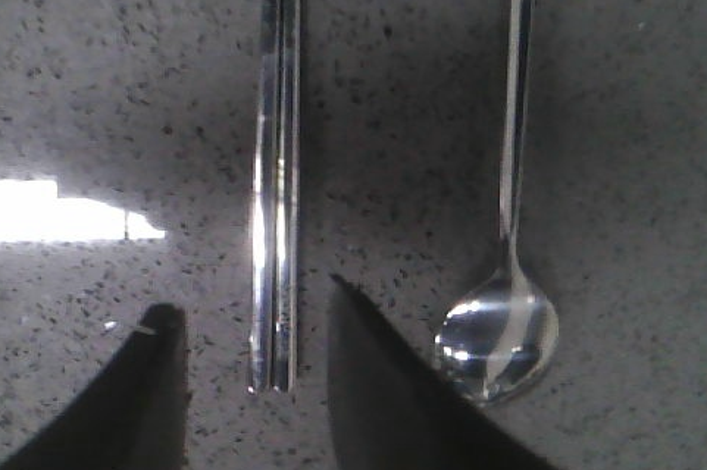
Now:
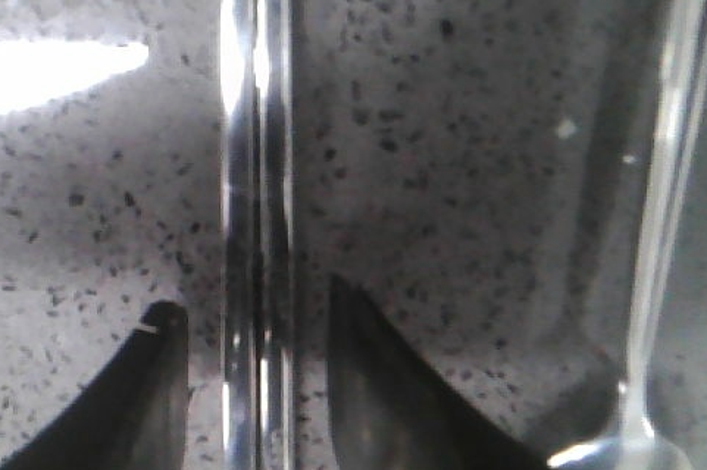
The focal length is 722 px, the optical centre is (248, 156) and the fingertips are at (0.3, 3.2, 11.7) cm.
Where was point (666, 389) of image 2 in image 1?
[538, 270]
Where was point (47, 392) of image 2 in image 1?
[135, 265]
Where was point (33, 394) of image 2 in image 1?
[125, 267]
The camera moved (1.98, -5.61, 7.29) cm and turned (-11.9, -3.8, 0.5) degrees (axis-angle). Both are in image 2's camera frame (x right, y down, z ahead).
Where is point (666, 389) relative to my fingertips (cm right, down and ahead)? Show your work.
Same point in image 1: (538, 270)
Lens distortion: small
Without the rotation = (538, 270) rotated by (11.9, 3.8, -0.5) degrees = (592, 117)
Shift in y = 117 - 389 = -272 px
Pixels from centre = 117 - 156 = -39 px
Depth = (focal length · move down - pixels from centre · move ahead) / shift = (722 · (-5.61) - (-39) · 7.29) / (-272) = (-4050.42 - (-284.31)) / (-272) = -3766.11 / (-272) = 13.8 cm
Right of the camera = (x - centre x) · depth / focal length = (666 - 248) · 13.8 / 722 = 8.0 cm
Down from the camera = (y - centre y) · depth / focal length = (389 - 156) · 13.8 / 722 = 4.5 cm
Offset = (right, down, depth) - fingertips = (8.0, 4.5, 13.8) - (0.3, 3.2, 11.7) = (7.7, 1.3, 2.1) cm
Between the fingers? no
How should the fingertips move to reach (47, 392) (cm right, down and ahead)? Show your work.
Same point in image 1: (135, 265)
Lens distortion: small
Without the rotation = (135, 265) rotated by (11.9, 3.8, -0.5) degrees = (185, 115)
Shift in y = 115 - 392 = -277 px
Pixels from centre = 115 - 156 = -41 px
Depth = (focal length · move down - pixels from centre · move ahead) / shift = (722 · (-5.61) - (-41) · 7.29) / (-277) = (-4050.42 - (-298.89)) / (-277) = -3751.53 / (-277) = 13.5 cm
Right of the camera = (x - centre x) · depth / focal length = (47 - 248) · 13.5 / 722 = -3.8 cm
Down from the camera = (y - centre y) · depth / focal length = (392 - 156) · 13.5 / 722 = 4.4 cm
Offset = (right, down, depth) - fingertips = (-3.8, 4.4, 13.5) - (0.3, 3.2, 11.7) = (-4.1, 1.2, 1.8) cm
Between the fingers? maybe
